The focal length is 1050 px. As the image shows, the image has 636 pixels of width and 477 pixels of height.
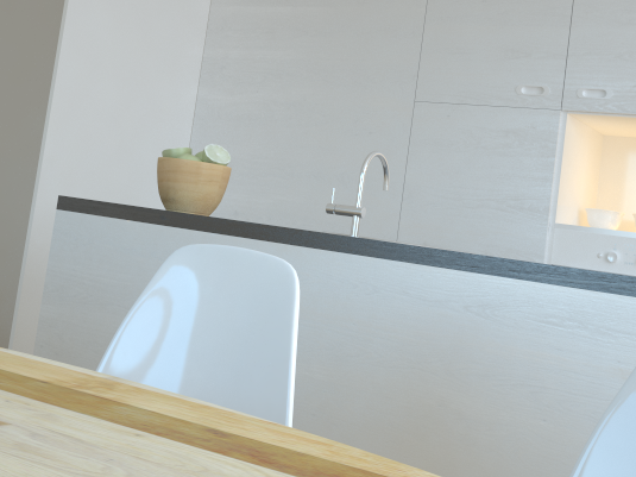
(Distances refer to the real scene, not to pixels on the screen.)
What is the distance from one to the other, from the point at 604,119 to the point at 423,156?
2.32 feet

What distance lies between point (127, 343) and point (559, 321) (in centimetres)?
92

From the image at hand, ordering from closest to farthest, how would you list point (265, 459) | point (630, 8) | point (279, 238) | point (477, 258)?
1. point (265, 459)
2. point (477, 258)
3. point (279, 238)
4. point (630, 8)

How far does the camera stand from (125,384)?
129cm

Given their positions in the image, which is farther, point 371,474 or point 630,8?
point 630,8

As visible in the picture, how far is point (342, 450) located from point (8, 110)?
195 inches

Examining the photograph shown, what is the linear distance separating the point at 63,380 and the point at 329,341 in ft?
4.13

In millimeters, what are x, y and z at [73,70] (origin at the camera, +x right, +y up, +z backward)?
(-981, 667, -4118)

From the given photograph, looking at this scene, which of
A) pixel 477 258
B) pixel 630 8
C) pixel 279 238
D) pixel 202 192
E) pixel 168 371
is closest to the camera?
pixel 168 371

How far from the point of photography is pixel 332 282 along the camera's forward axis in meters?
2.47

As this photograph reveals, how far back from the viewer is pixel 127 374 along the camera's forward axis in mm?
1789

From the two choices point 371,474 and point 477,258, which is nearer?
point 371,474

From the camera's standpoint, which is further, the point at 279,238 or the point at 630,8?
the point at 630,8

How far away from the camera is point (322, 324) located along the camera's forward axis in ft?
8.12

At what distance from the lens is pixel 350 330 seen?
244 cm

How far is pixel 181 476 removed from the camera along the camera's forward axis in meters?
0.88

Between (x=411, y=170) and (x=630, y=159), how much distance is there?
0.94m

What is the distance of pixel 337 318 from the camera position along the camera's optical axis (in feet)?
8.07

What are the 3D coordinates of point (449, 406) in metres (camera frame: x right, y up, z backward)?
(0.28, -0.35, -2.32)

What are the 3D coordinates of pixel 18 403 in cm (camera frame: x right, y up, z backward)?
(-30, -17, -107)

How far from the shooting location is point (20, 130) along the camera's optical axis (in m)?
5.75

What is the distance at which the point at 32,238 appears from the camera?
13.3 feet

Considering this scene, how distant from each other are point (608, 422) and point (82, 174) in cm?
317
